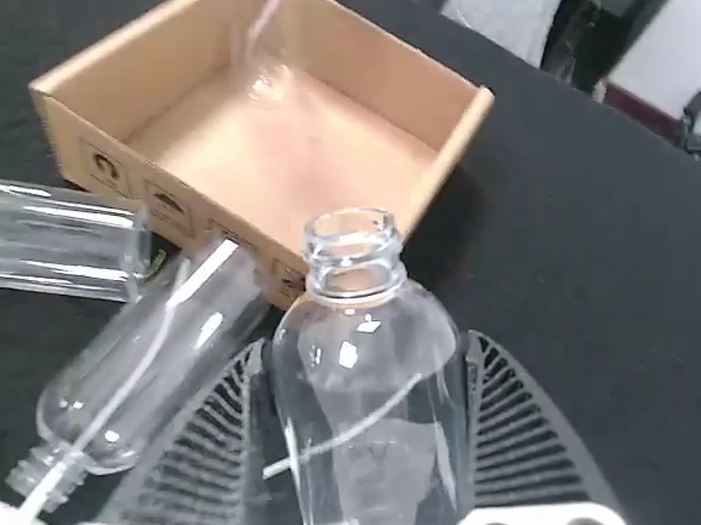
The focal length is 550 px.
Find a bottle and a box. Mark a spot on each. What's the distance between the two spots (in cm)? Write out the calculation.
Bottle: pixel (167, 344), depth ≈ 20.4 cm
Box: pixel (143, 114), depth ≈ 28.1 cm
Gap across the image ≈ 11.6 cm
Depth gap = 28.1 - 20.4 = 7.7 cm
Distance = sqrt(gap across the image^2 + depth gap^2) = sqrt(11.6^2 + 7.7^2) = 13.9 cm
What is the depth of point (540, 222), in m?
0.34
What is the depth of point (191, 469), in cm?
9.3
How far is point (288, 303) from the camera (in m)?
0.24
